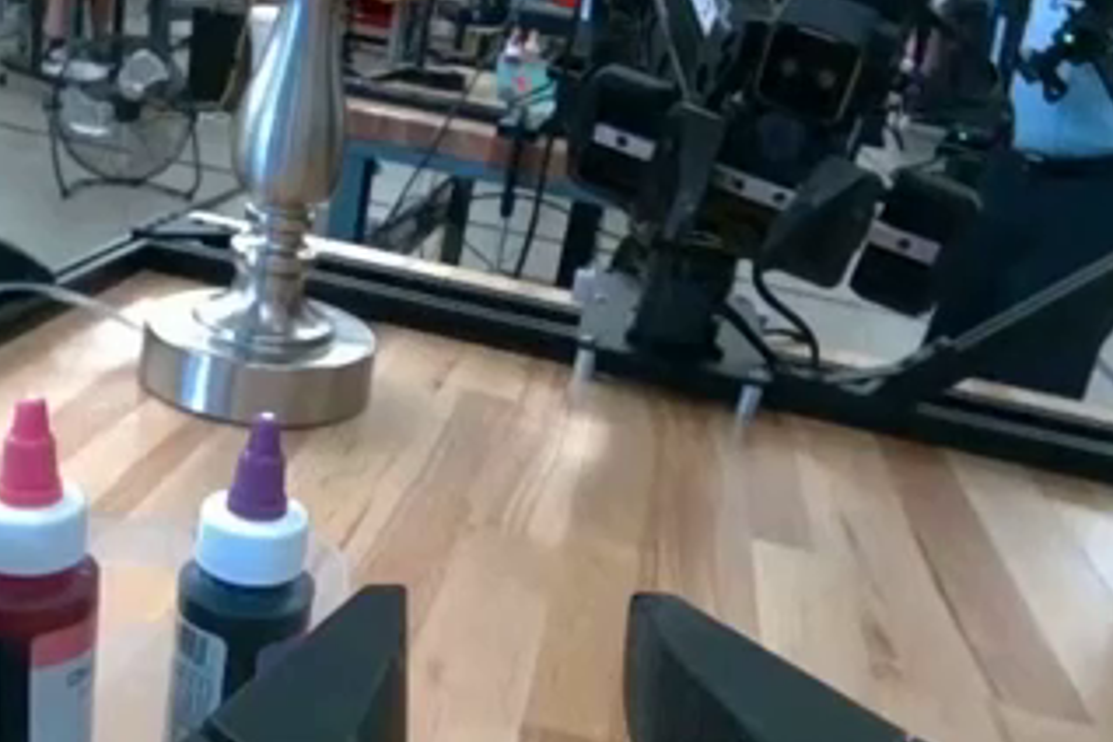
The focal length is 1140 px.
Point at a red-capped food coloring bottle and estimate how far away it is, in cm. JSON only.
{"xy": [26, 575], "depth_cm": 26.2}
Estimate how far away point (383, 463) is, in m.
0.57
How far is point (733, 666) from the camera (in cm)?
8.7
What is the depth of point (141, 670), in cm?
38.5
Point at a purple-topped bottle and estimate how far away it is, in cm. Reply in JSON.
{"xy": [243, 582], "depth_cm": 27.4}
